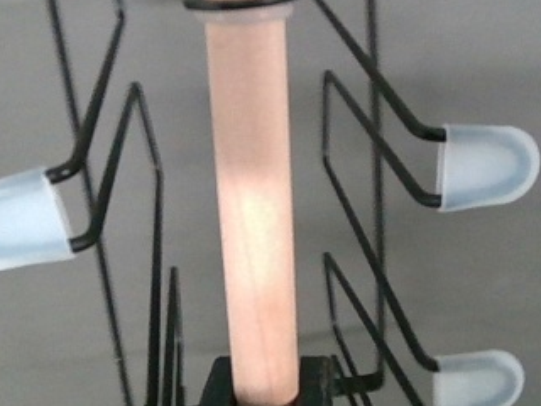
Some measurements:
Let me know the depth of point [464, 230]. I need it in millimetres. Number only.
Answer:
428
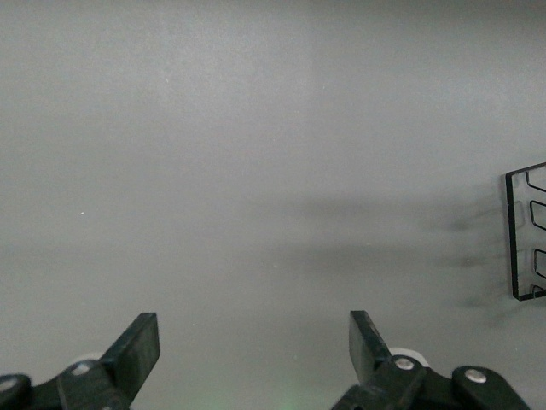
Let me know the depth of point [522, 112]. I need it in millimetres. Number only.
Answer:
491
